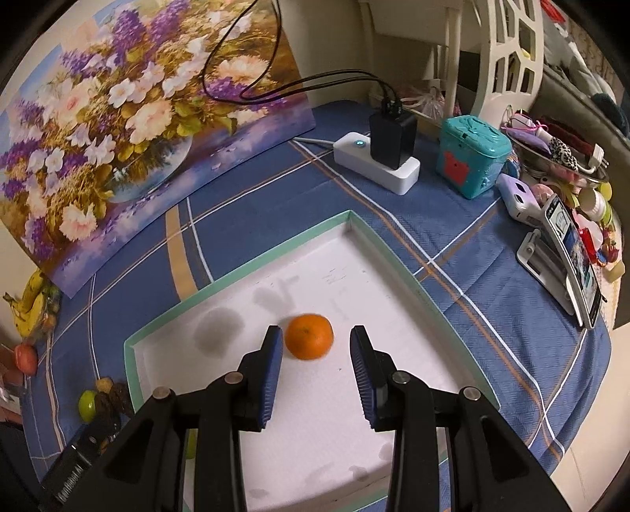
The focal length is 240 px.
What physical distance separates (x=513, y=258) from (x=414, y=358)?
6.74 inches

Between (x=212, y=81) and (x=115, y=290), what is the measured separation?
0.343 meters

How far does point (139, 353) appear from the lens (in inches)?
8.46

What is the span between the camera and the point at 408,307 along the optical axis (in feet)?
0.670

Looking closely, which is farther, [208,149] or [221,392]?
[208,149]

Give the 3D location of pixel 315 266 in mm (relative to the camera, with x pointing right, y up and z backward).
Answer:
(2, 4, -241)

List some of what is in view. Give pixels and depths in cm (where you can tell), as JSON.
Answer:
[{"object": "flower painting", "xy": [118, 130]}, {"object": "white tray", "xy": [354, 284], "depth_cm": 22.6}]

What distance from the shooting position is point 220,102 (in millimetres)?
273

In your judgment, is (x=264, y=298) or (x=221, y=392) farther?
(x=264, y=298)

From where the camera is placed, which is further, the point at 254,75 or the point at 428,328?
the point at 254,75

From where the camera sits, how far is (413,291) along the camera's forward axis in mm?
195

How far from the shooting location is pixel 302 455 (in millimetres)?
157

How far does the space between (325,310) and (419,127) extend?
0.374 metres

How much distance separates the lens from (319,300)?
0.734 feet

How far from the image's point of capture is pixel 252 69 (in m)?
0.259

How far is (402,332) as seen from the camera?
196 millimetres

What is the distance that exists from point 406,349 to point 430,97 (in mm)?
479

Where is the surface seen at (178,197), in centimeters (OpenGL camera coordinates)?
(-21.9, 11.8, -33.3)
